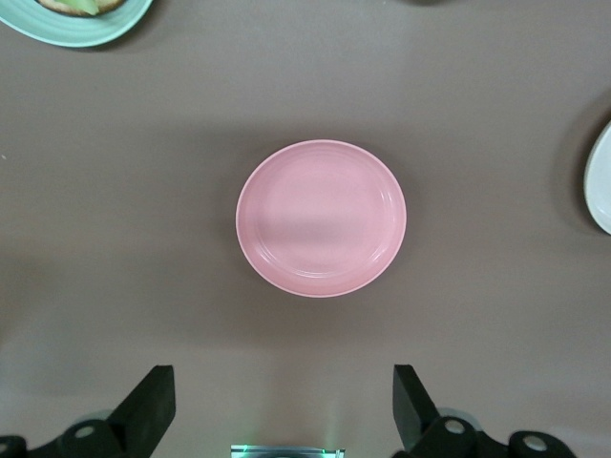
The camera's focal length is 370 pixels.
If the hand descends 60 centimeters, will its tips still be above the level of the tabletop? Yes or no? No.
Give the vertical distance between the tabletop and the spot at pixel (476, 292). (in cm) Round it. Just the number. 0
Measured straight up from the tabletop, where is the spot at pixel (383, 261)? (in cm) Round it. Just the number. 2
